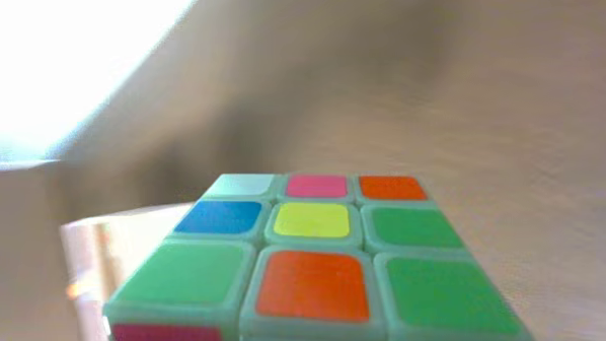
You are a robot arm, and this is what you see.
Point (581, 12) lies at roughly 6 in from the camera.
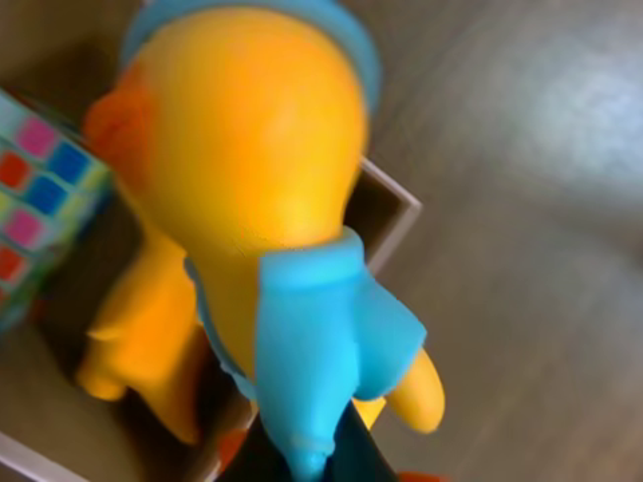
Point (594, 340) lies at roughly 12 in from the camera.
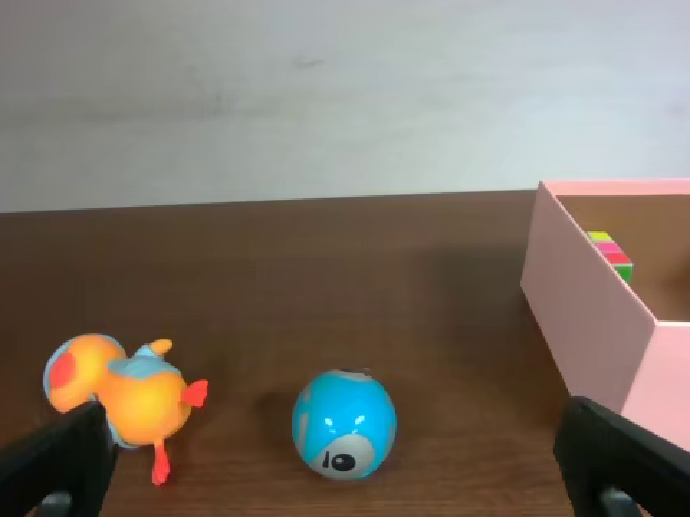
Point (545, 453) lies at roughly 11 in from the camera.
